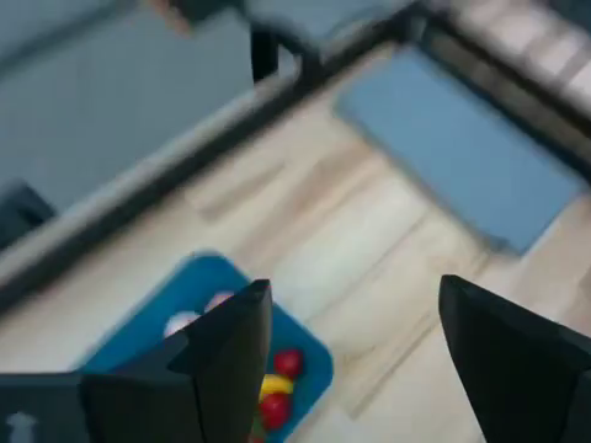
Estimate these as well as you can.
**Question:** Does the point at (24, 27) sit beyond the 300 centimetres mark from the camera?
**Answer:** No.

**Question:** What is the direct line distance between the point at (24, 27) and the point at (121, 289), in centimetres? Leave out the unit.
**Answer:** 175.3

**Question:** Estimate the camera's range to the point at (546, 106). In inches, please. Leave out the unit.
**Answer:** 16.7

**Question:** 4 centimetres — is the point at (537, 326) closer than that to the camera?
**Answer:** No.

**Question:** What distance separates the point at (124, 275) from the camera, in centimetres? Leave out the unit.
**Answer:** 33.6

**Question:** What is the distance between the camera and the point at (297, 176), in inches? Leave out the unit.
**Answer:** 15.0

